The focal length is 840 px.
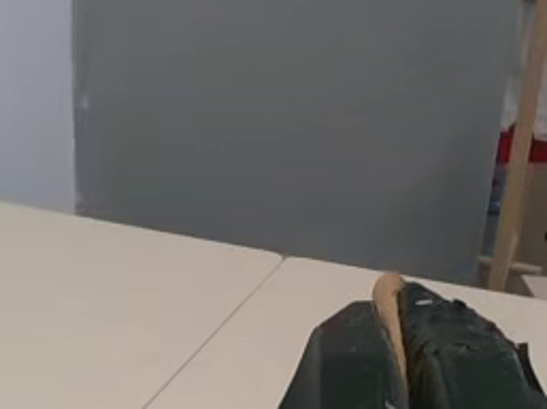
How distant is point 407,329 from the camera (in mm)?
84

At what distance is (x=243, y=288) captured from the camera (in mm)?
669

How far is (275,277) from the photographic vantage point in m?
0.694

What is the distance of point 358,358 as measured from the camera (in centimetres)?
7.4

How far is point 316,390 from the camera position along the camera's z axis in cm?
7.1

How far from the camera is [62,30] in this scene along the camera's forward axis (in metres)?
1.102
